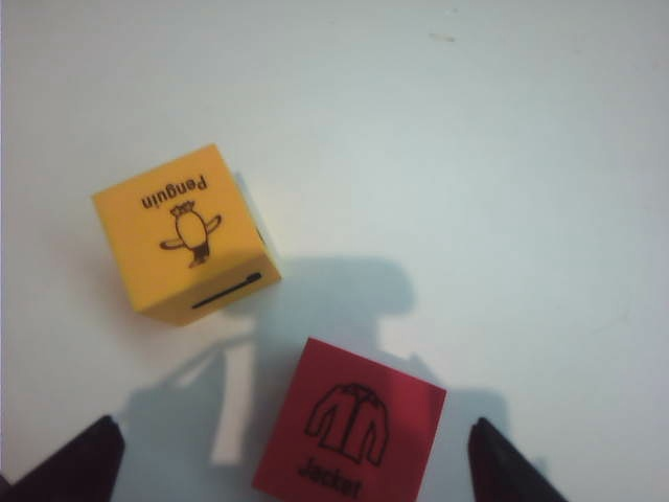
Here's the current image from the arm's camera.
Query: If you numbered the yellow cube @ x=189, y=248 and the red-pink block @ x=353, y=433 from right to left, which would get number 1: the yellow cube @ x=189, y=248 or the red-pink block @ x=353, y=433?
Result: The red-pink block.
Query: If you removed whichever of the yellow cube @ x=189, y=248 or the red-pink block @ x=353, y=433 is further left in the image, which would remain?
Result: The red-pink block.
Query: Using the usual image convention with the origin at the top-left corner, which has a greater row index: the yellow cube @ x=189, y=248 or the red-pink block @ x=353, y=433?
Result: The red-pink block.
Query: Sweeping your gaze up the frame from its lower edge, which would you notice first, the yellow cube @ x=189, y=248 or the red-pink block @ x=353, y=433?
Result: The red-pink block.
